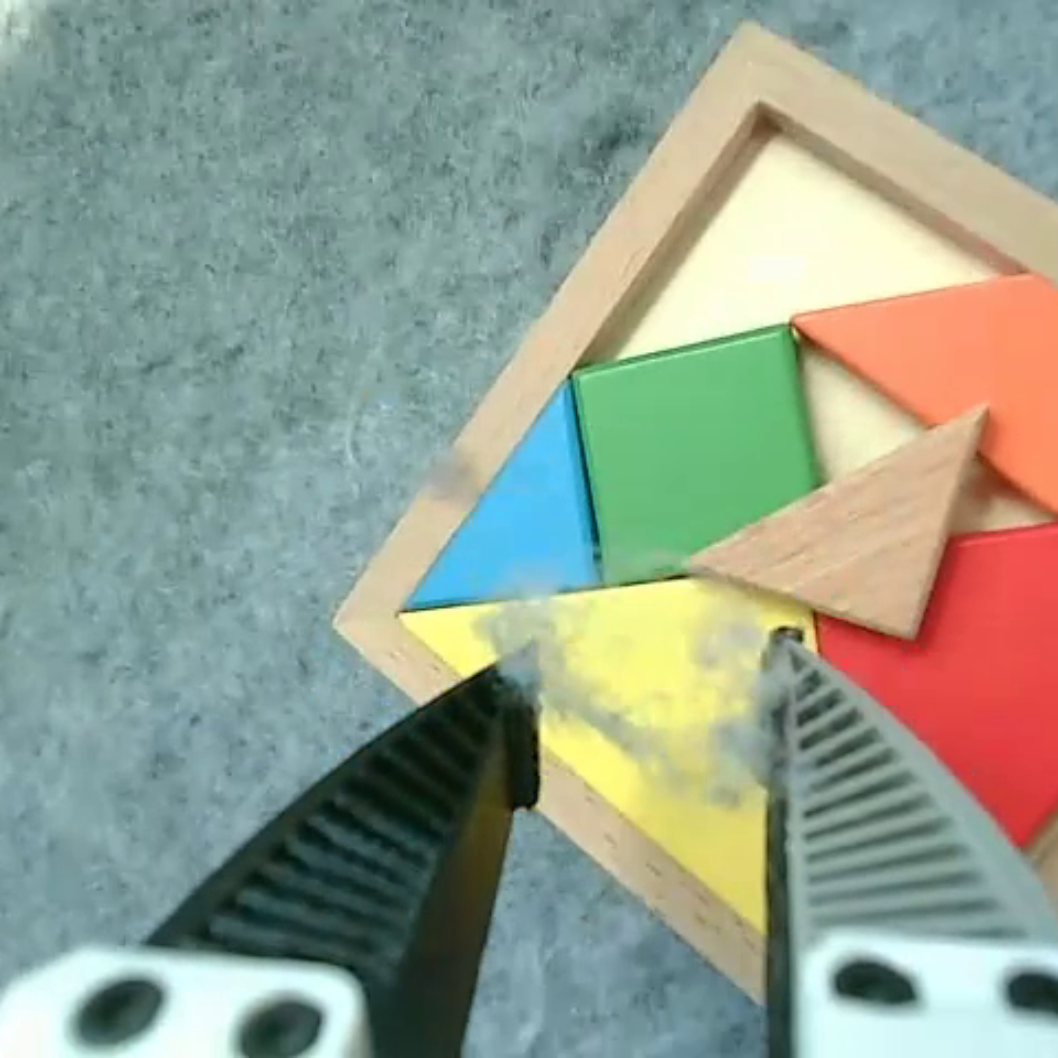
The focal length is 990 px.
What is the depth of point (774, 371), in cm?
15.0
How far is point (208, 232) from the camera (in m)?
0.190
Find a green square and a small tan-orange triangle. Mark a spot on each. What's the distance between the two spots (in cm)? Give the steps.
Green square: at (699, 450), depth ≈ 15.3 cm
Small tan-orange triangle: at (856, 549), depth ≈ 14.5 cm
Difference across the image ≈ 2.7 cm
Depth difference = 15.3 − 14.5 = 0.8 cm
Distance = √(difference across the image² + depth difference²) = √(2.7² + 0.8²) = 2.8 cm
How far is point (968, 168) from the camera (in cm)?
14.4
